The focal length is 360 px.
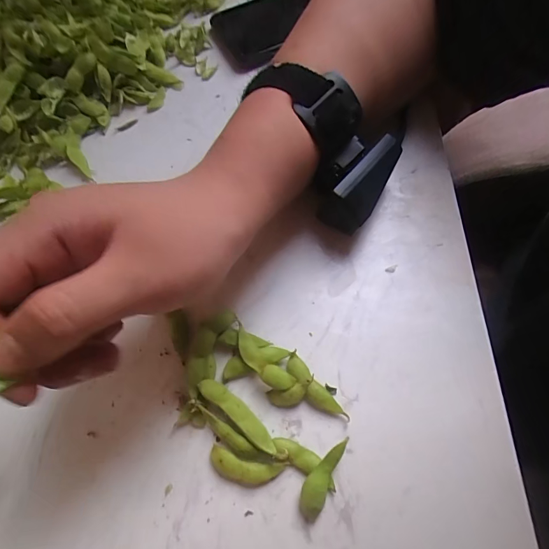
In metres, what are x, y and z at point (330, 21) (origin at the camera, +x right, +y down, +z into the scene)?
(0.035, -0.159, 0.228)

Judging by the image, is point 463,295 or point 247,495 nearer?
point 247,495

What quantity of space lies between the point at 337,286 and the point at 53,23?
308 mm

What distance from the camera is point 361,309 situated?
23.5 centimetres

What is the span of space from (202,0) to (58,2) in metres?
0.124

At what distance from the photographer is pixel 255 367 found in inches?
8.45

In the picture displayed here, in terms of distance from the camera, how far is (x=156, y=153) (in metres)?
0.300

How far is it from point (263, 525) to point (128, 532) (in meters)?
0.073

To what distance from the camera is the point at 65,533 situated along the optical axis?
198 millimetres

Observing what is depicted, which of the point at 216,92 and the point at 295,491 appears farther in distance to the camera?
the point at 216,92

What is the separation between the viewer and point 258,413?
21.4 centimetres

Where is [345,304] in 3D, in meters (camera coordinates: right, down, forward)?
(0.046, 0.019, 0.237)

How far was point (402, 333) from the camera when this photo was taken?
8.96 inches

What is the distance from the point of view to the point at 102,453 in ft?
0.696

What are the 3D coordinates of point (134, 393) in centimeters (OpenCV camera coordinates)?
(-8.5, 7.3, 22.2)

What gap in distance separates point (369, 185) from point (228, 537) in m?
0.218

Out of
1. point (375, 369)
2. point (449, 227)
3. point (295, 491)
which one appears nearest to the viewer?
point (295, 491)

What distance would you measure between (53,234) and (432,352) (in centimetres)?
20.8

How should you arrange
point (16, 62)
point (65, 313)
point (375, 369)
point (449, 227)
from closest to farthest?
point (65, 313) < point (375, 369) < point (449, 227) < point (16, 62)

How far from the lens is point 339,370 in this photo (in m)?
0.222

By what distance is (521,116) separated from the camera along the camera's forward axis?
375 mm

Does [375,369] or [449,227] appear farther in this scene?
[449,227]

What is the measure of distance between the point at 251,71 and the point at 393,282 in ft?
0.724
